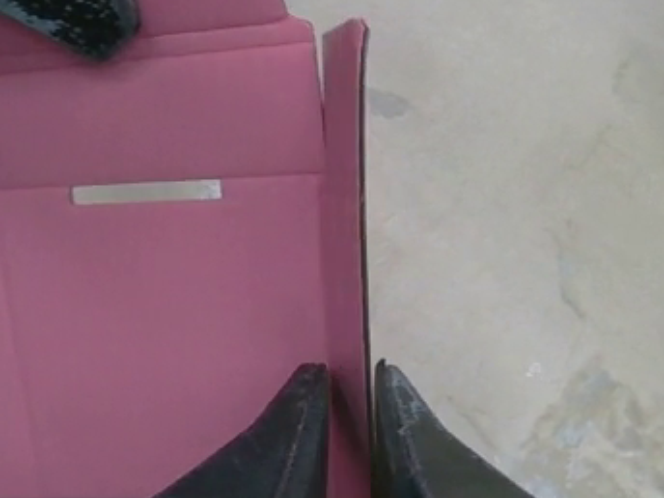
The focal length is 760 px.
1. Measure point x=576, y=232 to point x=219, y=224, straight line. Give it in cm.
Roughly 26.1 cm
2. Measure point x=304, y=109 to point x=41, y=155, straight line. Give it in cm.
Roughly 5.6 cm
3. Measure point x=483, y=282 to point x=514, y=80, straight line. Give it in cm.
Roughly 10.6 cm
4. Let me know the depth of point x=514, y=80. Give it in cm.
Roughly 38.0 cm
